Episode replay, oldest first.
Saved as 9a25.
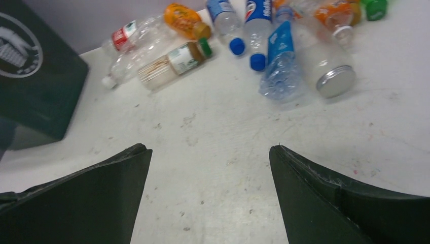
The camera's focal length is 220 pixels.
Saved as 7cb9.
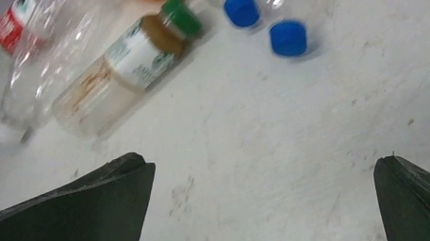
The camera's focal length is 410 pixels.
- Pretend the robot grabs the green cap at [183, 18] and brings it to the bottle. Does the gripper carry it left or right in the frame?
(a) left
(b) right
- a
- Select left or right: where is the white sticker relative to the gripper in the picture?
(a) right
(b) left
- b
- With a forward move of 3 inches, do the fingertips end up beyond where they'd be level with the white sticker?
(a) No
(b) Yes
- a
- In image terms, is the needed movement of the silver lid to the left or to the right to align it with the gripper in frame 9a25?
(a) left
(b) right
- a
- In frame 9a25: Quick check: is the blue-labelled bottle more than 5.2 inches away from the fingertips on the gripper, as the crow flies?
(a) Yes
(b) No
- a
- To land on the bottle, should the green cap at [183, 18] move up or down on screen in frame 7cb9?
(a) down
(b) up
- a
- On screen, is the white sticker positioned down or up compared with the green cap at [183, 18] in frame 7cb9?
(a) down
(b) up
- a
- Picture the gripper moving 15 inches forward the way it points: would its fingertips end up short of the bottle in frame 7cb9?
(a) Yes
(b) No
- b
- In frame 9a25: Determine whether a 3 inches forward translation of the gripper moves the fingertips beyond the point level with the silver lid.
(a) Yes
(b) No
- b
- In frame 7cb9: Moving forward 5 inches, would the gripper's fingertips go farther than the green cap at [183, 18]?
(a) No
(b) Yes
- a
